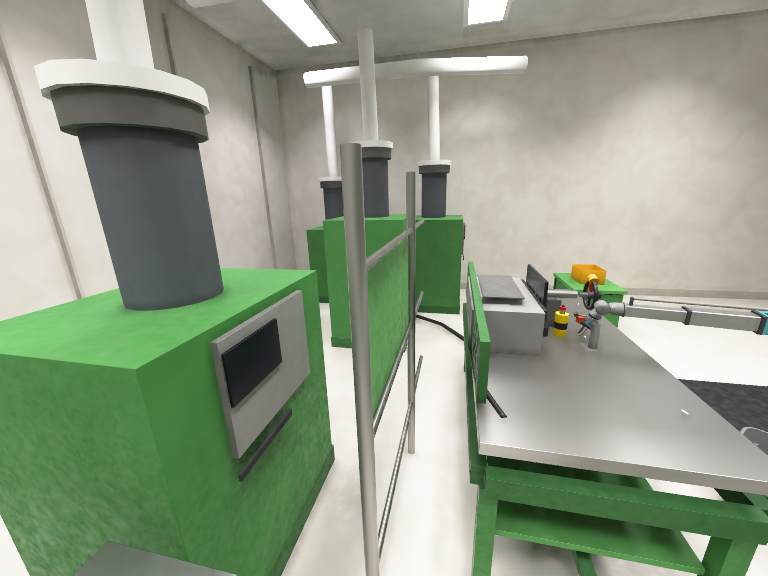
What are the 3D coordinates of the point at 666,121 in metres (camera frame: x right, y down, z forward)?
(4.018, -2.368, 4.511)

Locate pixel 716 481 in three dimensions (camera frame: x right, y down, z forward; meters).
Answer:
(1.009, 0.587, 0.963)

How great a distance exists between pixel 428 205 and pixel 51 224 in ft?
12.882

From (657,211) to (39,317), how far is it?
666.9 centimetres

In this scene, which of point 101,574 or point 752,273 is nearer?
point 101,574

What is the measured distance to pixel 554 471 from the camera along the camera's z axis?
1549 mm

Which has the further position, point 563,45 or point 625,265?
point 625,265

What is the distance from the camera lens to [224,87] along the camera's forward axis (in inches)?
169.59

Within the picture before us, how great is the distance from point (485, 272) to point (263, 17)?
4780 millimetres

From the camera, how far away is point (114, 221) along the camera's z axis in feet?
3.557

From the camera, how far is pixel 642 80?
444.3 cm

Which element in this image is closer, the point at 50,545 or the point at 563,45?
the point at 50,545

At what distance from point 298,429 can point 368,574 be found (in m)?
0.695

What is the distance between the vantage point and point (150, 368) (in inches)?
31.68

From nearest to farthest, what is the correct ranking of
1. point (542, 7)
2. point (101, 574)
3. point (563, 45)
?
point (101, 574) < point (542, 7) < point (563, 45)

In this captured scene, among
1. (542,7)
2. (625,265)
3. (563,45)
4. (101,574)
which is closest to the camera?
(101,574)

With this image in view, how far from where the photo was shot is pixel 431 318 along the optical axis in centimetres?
447.5

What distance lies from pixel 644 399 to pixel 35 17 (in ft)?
15.036

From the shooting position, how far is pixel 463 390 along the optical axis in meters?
2.824

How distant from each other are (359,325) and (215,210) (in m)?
4.196

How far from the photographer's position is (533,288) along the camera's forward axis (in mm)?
1937

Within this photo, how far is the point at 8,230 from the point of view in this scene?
228.2cm

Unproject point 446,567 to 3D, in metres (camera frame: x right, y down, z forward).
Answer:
(0.294, 1.314, 1.491)
